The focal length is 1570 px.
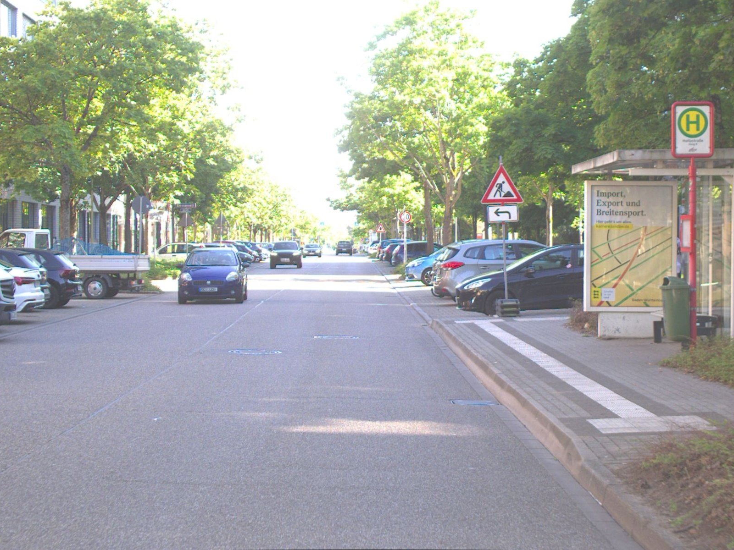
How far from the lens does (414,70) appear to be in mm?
68987

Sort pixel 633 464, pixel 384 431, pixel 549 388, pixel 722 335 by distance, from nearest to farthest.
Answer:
1. pixel 633 464
2. pixel 384 431
3. pixel 549 388
4. pixel 722 335

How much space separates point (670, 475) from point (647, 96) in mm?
26178

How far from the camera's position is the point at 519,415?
48.6 feet

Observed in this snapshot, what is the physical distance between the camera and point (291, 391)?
1681 cm

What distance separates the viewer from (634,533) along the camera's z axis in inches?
348

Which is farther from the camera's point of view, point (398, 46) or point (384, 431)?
point (398, 46)

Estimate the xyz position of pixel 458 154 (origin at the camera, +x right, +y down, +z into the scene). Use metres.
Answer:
(3.89, -5.05, 66.42)

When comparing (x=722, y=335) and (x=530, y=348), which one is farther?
(x=530, y=348)

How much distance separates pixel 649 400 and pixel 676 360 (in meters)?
3.94

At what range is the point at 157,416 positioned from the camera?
14.0m

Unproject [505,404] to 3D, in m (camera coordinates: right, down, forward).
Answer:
(1.41, 1.31, 15.98)

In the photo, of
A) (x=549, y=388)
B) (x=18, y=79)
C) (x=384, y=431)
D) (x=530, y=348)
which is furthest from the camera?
(x=18, y=79)

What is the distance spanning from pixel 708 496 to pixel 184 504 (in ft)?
10.3

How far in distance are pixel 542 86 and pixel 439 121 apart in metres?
25.0

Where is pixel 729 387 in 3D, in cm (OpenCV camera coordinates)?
(345, 107, 1498)

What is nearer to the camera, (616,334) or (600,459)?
(600,459)

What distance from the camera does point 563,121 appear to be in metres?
43.3

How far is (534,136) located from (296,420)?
2970 cm

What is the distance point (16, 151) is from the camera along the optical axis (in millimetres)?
50880

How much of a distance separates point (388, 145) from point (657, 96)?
38.3m

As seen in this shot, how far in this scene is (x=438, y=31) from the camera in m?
67.0

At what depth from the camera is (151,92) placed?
50973 mm
